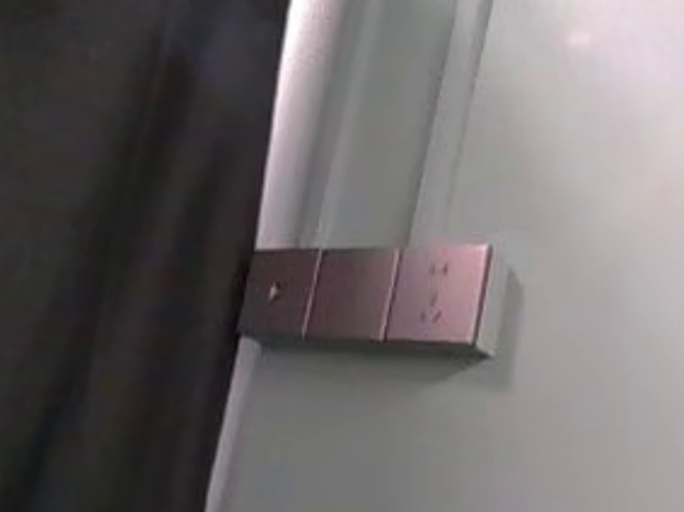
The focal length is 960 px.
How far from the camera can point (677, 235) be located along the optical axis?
0.731 metres

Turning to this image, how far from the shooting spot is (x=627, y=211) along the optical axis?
76.3cm

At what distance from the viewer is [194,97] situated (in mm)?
942

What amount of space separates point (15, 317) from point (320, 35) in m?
0.433

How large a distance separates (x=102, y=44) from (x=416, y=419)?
0.443 metres

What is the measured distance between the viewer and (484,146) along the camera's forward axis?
867 mm

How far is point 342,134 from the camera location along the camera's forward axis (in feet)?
3.187

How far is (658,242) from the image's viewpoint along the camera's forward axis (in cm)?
73.7

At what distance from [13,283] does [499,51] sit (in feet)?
1.578

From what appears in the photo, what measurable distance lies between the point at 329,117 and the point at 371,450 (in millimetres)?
352

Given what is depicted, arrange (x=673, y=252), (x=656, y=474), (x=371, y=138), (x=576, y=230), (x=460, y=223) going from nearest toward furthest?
(x=656, y=474) → (x=673, y=252) → (x=576, y=230) → (x=460, y=223) → (x=371, y=138)

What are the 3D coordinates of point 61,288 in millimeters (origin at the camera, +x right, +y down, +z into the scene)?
(-247, 30, 847)

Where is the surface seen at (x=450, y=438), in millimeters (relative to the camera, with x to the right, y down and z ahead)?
(91, 152, 783)

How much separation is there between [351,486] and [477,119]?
35.1 centimetres

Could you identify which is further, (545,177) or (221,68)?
(221,68)

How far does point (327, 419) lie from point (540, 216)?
0.862 ft

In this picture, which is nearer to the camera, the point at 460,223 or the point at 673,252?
the point at 673,252

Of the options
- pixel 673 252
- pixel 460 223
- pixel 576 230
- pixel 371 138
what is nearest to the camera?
pixel 673 252

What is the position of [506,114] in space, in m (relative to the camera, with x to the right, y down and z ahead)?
(0.148, -0.126, 0.864)

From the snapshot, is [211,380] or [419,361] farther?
[211,380]

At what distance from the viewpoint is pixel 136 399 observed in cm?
86.7

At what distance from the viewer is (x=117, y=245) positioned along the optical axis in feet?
2.886

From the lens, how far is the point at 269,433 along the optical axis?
894mm
